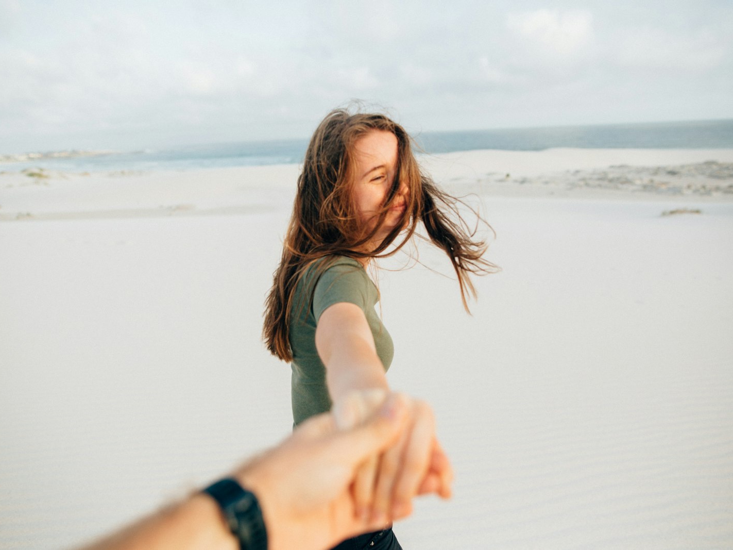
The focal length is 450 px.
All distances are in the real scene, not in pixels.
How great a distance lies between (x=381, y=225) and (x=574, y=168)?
81.9 ft

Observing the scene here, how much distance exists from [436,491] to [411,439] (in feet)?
0.46

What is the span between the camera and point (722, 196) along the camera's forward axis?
44.8 ft

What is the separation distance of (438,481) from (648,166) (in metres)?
25.6

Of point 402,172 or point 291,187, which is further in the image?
point 291,187

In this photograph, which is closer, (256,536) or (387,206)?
(256,536)

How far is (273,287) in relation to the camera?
1760 mm

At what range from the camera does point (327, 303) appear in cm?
122

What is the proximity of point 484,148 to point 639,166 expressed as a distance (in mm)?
28932

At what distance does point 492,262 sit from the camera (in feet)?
23.7

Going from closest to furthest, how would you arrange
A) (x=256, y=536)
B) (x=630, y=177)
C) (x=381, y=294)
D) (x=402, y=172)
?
(x=256, y=536) < (x=402, y=172) < (x=381, y=294) < (x=630, y=177)

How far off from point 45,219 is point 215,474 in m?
13.0

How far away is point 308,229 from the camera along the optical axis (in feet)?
5.21

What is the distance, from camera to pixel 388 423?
600 millimetres

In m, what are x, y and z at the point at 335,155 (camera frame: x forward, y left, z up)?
(1.54, 0.11, 0.41)

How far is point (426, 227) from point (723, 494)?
8.33 feet

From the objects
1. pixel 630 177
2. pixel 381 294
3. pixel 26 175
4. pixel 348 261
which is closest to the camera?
pixel 348 261

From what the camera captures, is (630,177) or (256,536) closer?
(256,536)

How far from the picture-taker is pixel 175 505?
0.54 metres

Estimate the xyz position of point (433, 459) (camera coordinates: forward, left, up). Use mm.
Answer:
(678, -102, -278)

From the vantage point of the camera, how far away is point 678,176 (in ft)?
57.7

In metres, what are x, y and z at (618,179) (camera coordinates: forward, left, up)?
(17.43, -9.76, 3.71)

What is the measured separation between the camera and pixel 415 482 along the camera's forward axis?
0.61 meters
